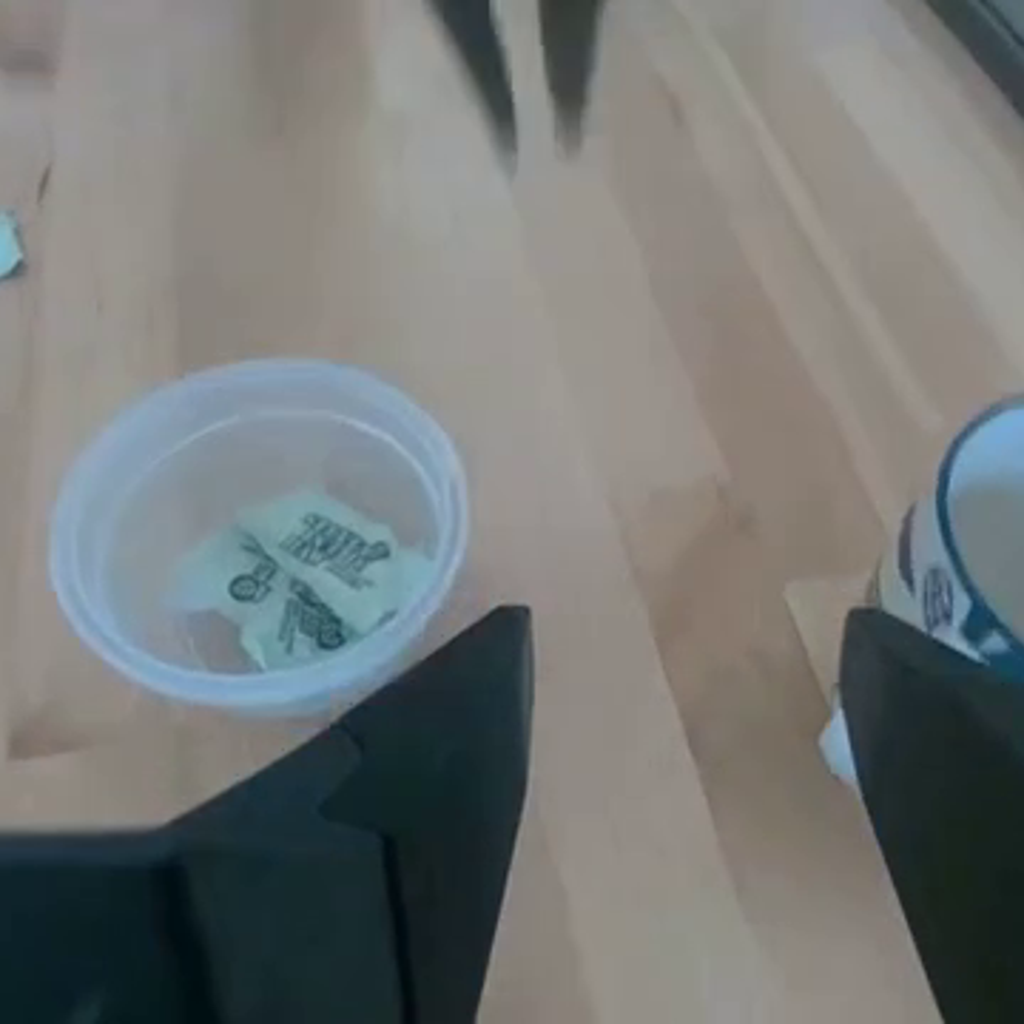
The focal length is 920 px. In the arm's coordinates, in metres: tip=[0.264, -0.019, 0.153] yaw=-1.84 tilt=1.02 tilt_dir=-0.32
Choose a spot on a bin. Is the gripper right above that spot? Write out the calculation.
Bin: pixel (257, 527)
Spot straight below the gripper: (583, 962)
Error right in the picture ≈ -0.104 m
Error up in the picture ≈ 0.113 m
Picture right, in the arm's axes = (cos(yaw), sin(yaw)) = (cos(-1.84), sin(-1.84)) = (-0.266, -0.964)
Picture up, in the arm's axes = (-sin(yaw), cos(yaw)) = (0.964, -0.266)
Move = error right × picture right + error up × picture up = -0.104 × (-0.266, -0.964) + 0.113 × (0.964, -0.266) = (0.137, 0.070) m
Target = tip + move = (0.264, -0.019) + (0.137, 0.070) = (0.401, 0.051) m
Length of the move = √(0.137² + 0.070²) = 0.154 m
Lined up (within 0.02 m)? 0.154 ≥ 0.02, so no
